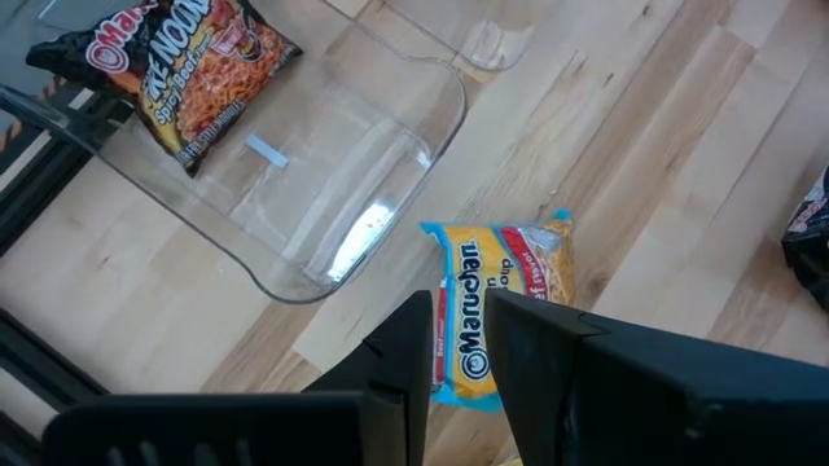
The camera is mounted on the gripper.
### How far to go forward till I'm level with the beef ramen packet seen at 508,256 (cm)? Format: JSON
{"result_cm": 17.2}

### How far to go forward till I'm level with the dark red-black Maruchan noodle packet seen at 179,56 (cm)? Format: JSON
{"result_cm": 22.2}

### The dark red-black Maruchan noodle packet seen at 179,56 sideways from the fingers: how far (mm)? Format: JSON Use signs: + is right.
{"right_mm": -180}

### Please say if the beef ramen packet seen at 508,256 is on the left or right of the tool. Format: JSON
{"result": "right"}

